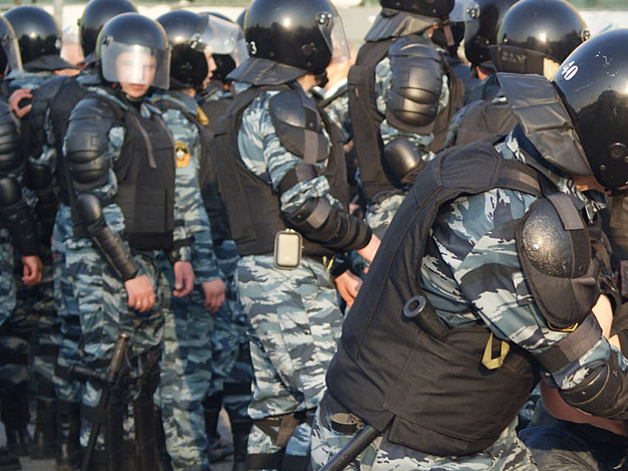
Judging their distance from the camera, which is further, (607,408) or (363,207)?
(363,207)

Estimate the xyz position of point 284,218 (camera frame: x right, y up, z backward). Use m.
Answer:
(-0.12, 0.07, -7.36)

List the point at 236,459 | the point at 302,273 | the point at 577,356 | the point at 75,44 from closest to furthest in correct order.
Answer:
the point at 577,356 → the point at 302,273 → the point at 236,459 → the point at 75,44

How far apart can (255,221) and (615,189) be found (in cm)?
325

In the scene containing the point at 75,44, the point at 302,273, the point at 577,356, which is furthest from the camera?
the point at 75,44

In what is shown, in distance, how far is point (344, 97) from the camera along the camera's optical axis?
1048cm

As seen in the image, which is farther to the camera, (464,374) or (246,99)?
(246,99)

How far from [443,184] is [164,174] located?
5.05 meters

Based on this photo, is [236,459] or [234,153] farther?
[236,459]

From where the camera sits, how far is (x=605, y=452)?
5.27 m

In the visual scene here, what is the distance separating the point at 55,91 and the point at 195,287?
1.61 meters

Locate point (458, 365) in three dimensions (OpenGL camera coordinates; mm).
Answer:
(354, -320, -4367)

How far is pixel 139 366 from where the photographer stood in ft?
29.3

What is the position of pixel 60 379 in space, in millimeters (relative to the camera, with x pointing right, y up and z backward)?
(-1449, -824, -10164)

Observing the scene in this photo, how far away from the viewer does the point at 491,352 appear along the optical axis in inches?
169

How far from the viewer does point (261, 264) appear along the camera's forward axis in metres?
7.36

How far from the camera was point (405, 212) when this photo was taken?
176 inches

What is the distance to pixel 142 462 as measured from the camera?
9.08 meters

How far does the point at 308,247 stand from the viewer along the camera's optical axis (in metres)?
7.29

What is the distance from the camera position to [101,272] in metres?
8.85

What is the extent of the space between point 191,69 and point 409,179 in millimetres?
2708

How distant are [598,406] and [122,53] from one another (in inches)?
212

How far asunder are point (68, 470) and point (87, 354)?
1.43m
